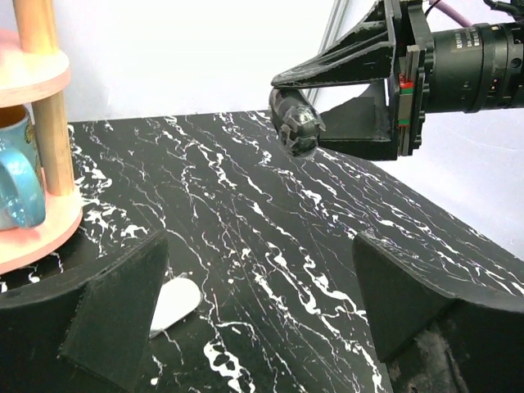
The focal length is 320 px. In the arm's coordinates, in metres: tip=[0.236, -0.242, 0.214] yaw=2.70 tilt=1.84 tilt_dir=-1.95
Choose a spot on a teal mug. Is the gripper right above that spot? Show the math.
Teal mug: at (22, 196)
Where the gripper would land: below the image
Error right in the image ≈ -0.191 m
Error up in the image ≈ 0.116 m
Image right, in the arm's axes = (cos(yaw), sin(yaw)) = (cos(2.70), sin(2.70)) = (-0.904, 0.427)
Image up, in the arm's axes = (-sin(yaw), cos(yaw)) = (-0.427, -0.904)
Move = error right × image right + error up × image up = -0.191 × (-0.904, 0.427) + 0.116 × (-0.427, -0.904) = (0.123, -0.186) m
New position = tip + move = (0.236, -0.242) + (0.123, -0.186) = (0.359, -0.428) m
Distance to move = √(0.123² + (-0.186)²) = 0.223 m
Lined up (within 0.02 m)? 0.223 ≥ 0.02, so no
